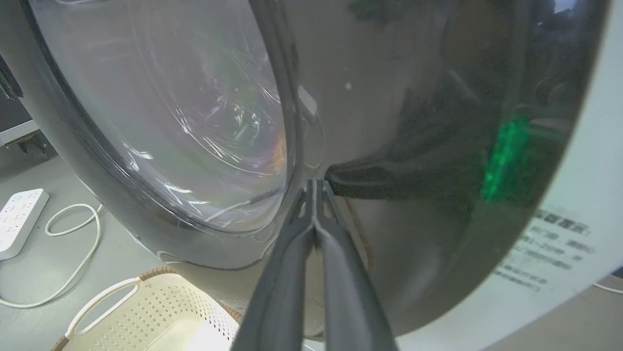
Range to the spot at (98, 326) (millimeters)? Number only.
357

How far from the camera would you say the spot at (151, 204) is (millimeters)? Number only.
287

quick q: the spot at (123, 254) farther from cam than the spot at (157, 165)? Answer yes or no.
yes

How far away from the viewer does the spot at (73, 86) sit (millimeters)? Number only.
256

